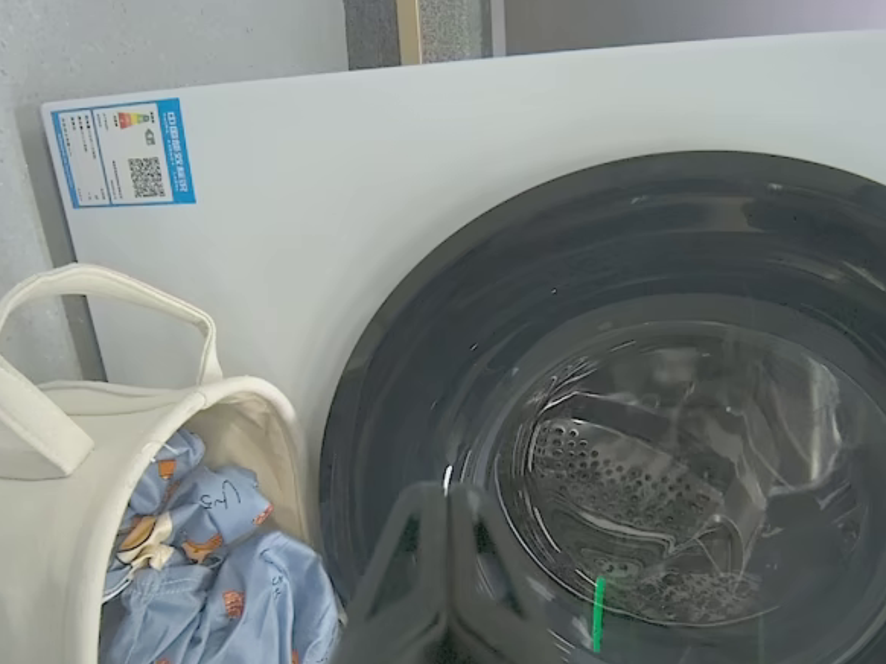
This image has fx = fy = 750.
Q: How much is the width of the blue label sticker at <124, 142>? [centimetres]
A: It measures about 6.4 centimetres.
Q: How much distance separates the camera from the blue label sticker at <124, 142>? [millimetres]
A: It's roughly 490 millimetres from the lens.
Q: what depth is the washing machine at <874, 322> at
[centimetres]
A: It's about 42.2 centimetres away.
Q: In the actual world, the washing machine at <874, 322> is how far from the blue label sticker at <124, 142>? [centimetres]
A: About 47.7 centimetres apart.
